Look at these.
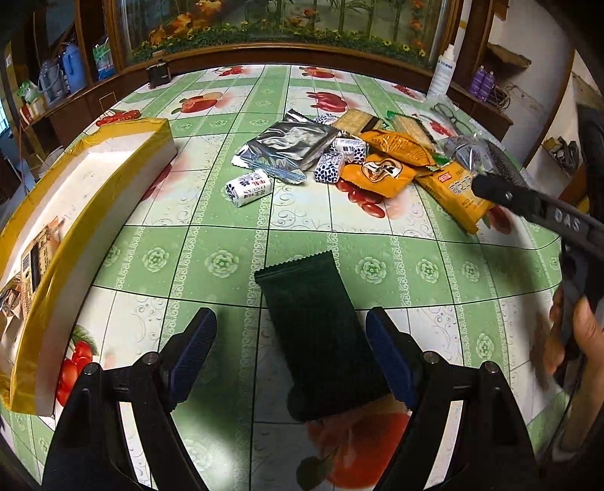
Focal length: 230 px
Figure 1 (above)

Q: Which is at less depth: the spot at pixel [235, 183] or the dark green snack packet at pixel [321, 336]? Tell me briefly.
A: The dark green snack packet at pixel [321, 336], it seems.
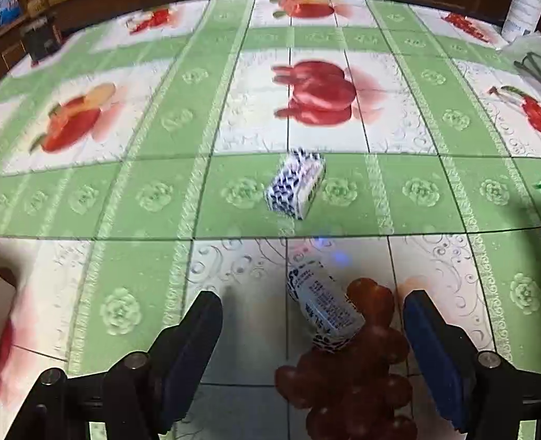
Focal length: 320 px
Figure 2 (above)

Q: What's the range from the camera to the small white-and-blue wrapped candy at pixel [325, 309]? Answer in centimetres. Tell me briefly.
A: Looks like 11 cm.
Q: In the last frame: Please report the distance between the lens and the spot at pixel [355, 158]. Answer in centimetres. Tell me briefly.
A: Its depth is about 18 cm.
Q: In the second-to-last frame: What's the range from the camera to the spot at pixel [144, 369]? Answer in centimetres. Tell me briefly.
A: It's about 6 cm away.
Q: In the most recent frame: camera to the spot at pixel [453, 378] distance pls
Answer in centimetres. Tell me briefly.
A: About 6 cm from the camera.
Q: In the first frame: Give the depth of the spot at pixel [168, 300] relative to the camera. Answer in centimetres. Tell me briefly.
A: The spot at pixel [168, 300] sits about 13 cm away.
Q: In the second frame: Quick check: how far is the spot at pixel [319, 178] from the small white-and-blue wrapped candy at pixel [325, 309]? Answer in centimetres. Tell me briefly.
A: About 7 cm, straight-line.
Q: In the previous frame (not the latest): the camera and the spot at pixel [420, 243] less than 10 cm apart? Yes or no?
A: No
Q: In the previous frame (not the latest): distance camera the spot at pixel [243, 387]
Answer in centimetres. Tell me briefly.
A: The depth is 11 cm.
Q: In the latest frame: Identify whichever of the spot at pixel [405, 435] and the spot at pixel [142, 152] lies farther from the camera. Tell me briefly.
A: The spot at pixel [142, 152] is deeper.
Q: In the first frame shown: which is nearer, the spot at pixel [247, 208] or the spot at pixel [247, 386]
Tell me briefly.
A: The spot at pixel [247, 386] is the nearer one.
